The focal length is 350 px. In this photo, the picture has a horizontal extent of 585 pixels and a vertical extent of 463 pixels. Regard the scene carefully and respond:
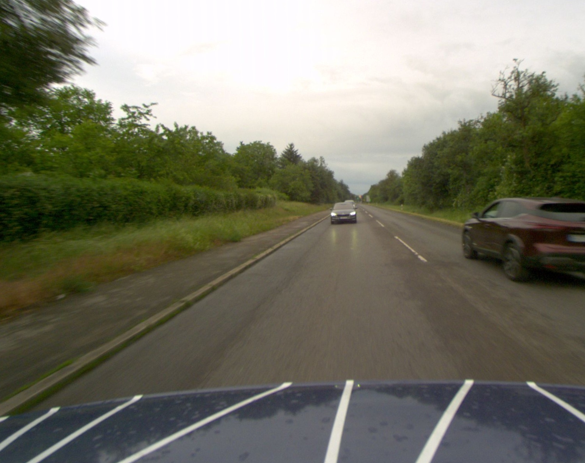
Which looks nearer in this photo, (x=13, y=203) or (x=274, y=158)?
(x=13, y=203)

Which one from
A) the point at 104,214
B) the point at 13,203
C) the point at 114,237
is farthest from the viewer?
the point at 104,214

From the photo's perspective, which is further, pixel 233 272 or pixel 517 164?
pixel 517 164

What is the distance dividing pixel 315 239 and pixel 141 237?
7020mm

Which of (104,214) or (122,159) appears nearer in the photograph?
(104,214)

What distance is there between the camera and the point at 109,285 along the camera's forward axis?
7524 mm

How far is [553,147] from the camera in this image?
16.7 m

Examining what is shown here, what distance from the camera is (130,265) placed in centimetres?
851

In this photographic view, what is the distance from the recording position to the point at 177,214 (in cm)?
1762

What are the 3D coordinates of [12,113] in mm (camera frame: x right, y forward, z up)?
(-3685, 5365, 1616)

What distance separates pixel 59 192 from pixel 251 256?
5.49 m

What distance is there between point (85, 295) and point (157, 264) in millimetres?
2573

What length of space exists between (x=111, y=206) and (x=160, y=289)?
256 inches

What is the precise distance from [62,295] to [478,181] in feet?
96.0

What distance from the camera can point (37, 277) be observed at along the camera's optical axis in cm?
702

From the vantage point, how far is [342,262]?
9351 mm

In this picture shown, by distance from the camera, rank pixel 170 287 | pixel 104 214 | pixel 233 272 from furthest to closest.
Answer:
pixel 104 214, pixel 233 272, pixel 170 287

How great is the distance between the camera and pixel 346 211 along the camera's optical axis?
77.3 feet

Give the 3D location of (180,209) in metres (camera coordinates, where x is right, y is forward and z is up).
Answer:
(-4.97, 17.50, 1.10)

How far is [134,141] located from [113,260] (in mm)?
14098

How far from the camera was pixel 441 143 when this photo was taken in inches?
1413

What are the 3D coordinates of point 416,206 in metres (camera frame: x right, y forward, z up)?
(18.92, 50.44, 3.74)

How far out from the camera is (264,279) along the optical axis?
8034 mm
